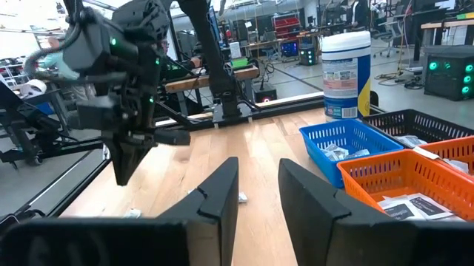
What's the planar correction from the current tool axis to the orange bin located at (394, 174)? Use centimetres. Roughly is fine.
right 23 centimeters and down 13 centimeters
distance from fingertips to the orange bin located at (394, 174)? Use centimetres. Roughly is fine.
34 centimeters
